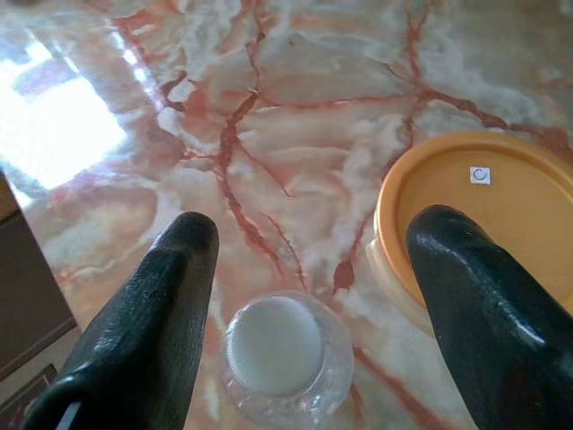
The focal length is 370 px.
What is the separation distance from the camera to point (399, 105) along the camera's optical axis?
0.32m

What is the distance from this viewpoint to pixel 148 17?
1.307 ft

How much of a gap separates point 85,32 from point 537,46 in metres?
0.46

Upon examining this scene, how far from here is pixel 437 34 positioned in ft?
1.17

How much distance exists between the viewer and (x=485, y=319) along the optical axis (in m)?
0.07

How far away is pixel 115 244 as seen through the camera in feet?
0.88

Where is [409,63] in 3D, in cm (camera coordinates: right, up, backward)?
(10.9, 14.1, -34.0)

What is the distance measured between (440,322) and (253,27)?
0.37m

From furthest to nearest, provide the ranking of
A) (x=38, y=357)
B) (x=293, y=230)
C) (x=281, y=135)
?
1. (x=38, y=357)
2. (x=281, y=135)
3. (x=293, y=230)

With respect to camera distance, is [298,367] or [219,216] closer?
[298,367]

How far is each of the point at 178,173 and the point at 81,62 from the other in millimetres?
190

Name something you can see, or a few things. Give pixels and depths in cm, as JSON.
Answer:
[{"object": "bottle cap", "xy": [273, 345], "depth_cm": 10.1}]

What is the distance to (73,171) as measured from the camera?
0.996 ft

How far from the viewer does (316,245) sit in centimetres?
25.7

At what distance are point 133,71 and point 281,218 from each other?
0.739ft

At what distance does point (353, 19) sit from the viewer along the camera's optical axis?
1.229ft

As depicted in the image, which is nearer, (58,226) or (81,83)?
(58,226)

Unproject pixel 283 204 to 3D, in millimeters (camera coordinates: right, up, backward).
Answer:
(-7, 7, -274)
